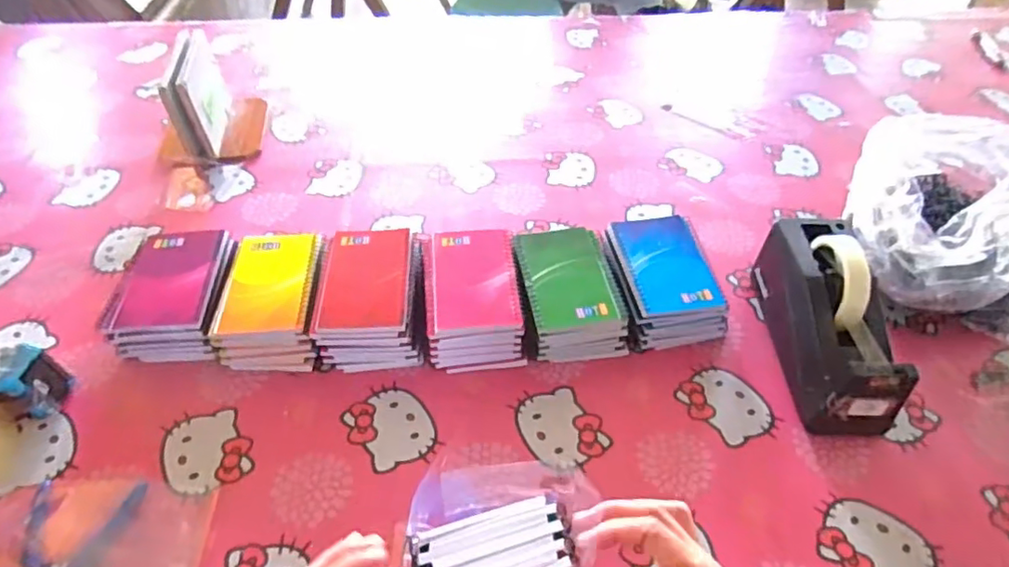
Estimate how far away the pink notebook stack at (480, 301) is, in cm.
61.0
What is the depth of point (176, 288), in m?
0.591
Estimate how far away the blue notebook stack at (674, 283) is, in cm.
63.5
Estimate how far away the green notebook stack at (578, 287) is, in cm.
62.0
